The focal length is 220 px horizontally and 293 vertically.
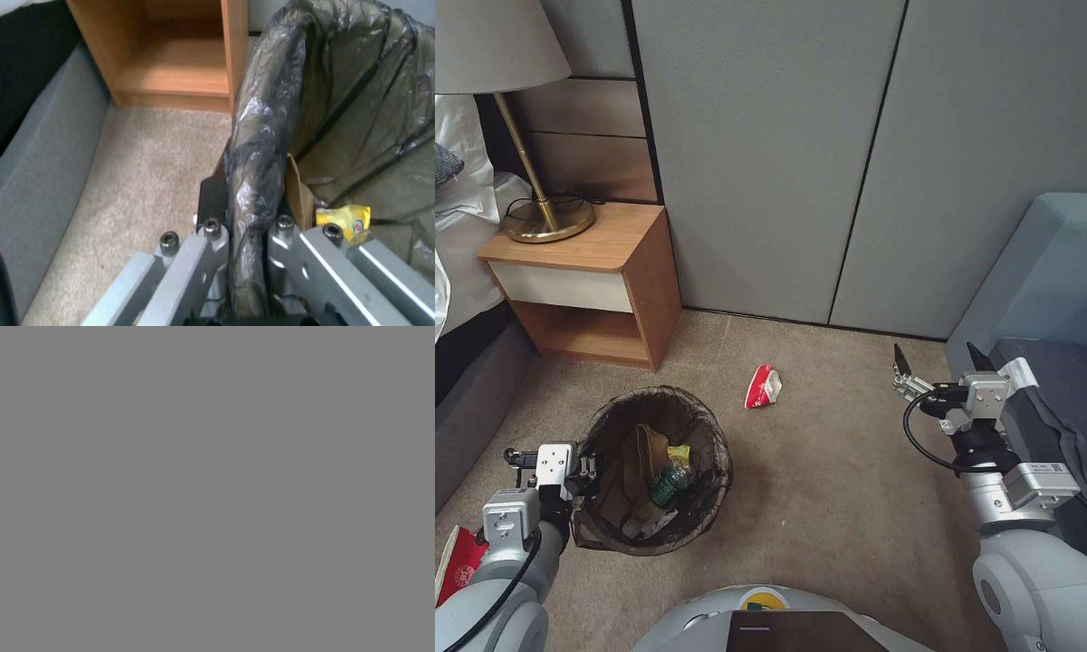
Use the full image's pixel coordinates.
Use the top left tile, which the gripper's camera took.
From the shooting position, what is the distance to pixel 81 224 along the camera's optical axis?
1.932 ft

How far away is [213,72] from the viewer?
0.671 metres

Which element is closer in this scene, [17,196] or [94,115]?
[17,196]

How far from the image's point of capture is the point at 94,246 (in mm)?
559

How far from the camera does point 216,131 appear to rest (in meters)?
0.656

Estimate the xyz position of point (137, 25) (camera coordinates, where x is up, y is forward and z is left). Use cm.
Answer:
(37.1, 78.6, 28.5)

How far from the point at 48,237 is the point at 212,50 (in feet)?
1.957

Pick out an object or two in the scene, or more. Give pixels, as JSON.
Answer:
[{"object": "yellow wrapper", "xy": [344, 220]}]

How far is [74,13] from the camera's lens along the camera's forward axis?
55.4 cm

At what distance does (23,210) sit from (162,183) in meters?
0.297

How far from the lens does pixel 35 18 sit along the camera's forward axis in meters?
0.476

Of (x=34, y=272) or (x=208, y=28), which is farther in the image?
(x=208, y=28)

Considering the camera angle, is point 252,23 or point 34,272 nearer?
point 34,272

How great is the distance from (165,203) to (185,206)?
0.057 metres

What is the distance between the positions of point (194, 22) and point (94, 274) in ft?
2.225

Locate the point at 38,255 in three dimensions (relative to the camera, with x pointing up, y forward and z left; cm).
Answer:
(-15.6, 50.8, 41.4)

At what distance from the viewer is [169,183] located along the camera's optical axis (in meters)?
0.606

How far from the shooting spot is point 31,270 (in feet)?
1.628
